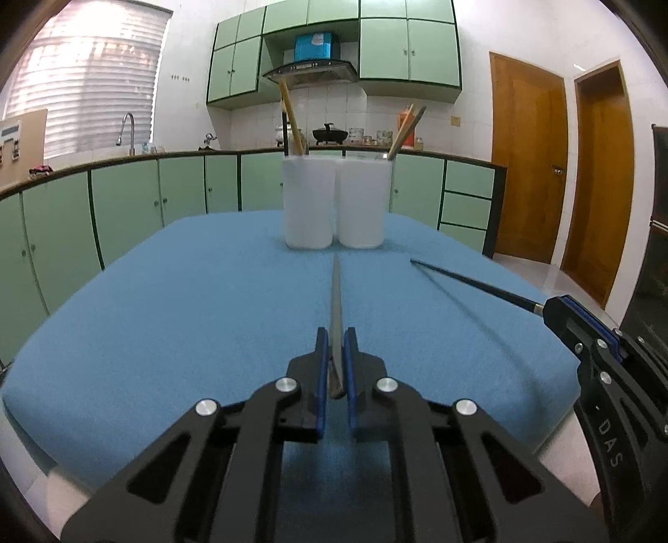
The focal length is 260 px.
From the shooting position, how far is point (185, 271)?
25.9 centimetres

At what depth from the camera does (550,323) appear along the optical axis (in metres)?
0.11

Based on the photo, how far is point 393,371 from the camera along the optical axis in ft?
0.47

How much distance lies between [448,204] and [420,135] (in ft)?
2.69

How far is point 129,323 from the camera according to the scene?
15.9 cm

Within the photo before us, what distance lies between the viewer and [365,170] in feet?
1.04

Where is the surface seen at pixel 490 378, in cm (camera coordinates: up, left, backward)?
(-6.5, -9.7, -13.0)

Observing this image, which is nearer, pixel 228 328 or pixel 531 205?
pixel 228 328

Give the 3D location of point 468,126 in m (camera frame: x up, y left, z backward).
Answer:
(1.326, -1.199, -1.805)

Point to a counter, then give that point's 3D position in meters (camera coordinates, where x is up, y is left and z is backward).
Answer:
(166, 156), at (0.737, 1.058, -1.234)

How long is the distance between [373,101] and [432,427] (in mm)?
2533

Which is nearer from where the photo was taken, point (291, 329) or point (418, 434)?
point (418, 434)

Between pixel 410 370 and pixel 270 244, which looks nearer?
pixel 410 370

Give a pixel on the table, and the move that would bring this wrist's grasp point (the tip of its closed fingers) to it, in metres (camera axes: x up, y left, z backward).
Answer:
(166, 292), offset (0.017, 0.165, -0.083)

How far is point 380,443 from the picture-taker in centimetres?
9.7

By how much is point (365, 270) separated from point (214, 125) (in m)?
2.78

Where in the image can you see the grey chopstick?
[335,301]

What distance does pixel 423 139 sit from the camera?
6.519ft

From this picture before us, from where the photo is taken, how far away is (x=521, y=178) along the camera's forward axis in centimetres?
182.0

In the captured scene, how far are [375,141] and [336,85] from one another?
863 mm
